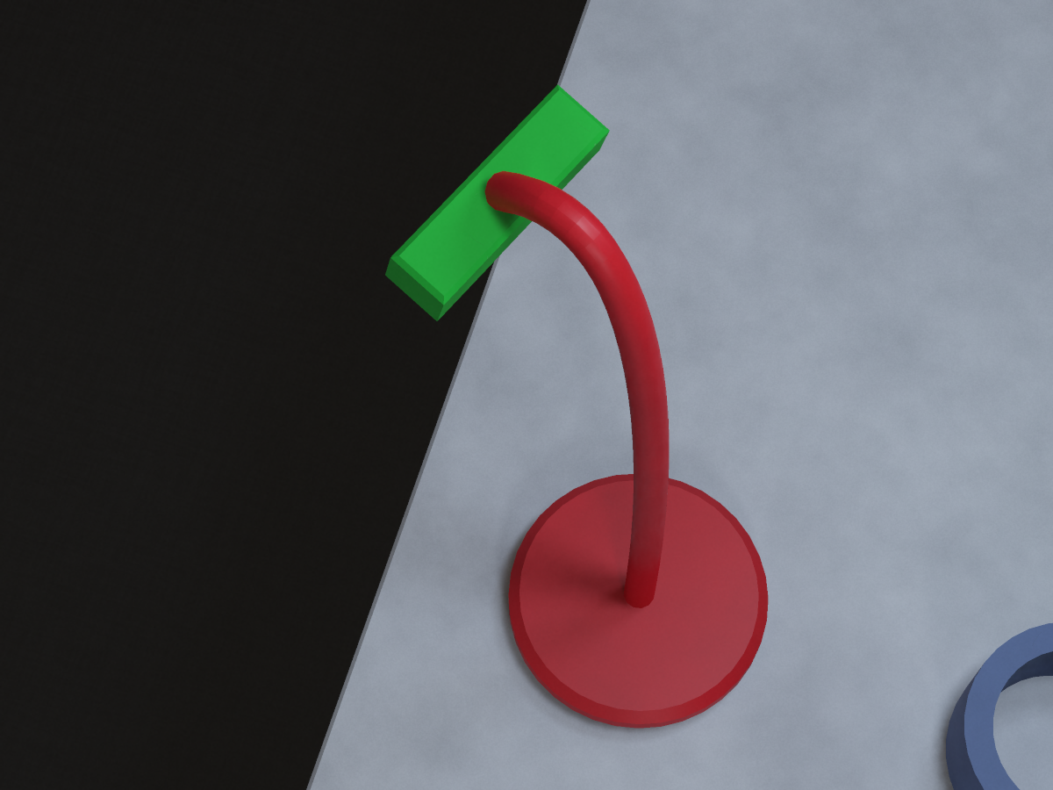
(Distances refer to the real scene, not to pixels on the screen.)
The straight-line distance between pixel x=297, y=17 and pixel x=349, y=159 is 0.15 m.
Depth-wise, of pixel x=730, y=574 and pixel x=297, y=17, the nearer is pixel x=730, y=574.
In camera coordinates, pixel x=664, y=16 has a depth of 1.27 m.
Between pixel x=230, y=32 and pixel x=509, y=258, the one that comes first in depth is pixel x=509, y=258.
The vector from pixel x=509, y=258 to pixel x=404, y=483 has a length of 0.89 m.
